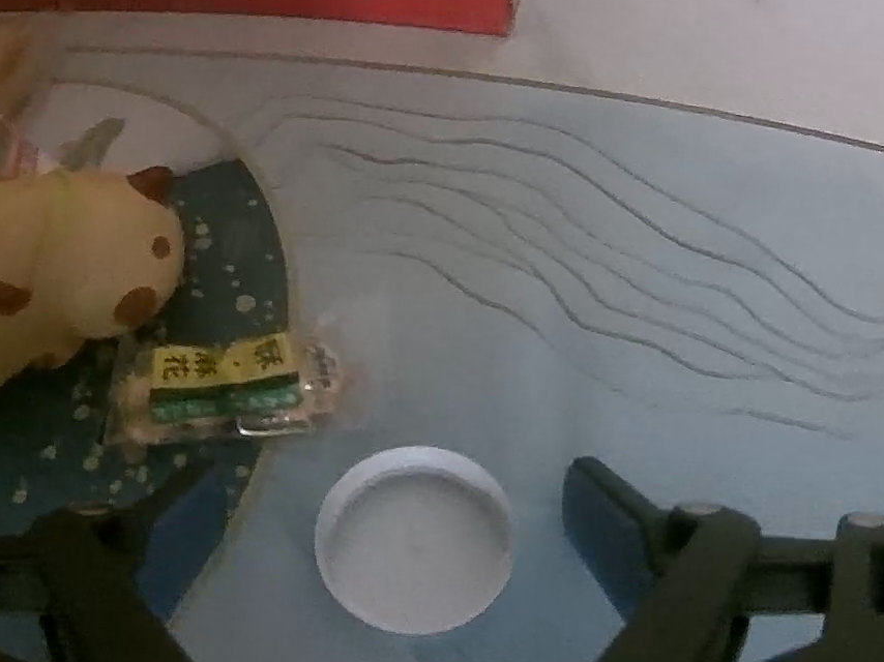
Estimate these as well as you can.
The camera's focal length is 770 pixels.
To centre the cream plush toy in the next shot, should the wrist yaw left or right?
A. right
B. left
B
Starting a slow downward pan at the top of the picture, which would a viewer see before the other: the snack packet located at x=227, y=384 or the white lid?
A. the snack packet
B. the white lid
A
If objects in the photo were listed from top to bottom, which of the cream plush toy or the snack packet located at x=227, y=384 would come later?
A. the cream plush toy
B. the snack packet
B
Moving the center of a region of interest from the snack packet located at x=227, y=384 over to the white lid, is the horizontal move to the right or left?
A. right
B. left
A
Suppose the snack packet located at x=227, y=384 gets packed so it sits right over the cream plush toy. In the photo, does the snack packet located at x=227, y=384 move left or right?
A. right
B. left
B
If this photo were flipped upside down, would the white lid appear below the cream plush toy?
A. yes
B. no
B
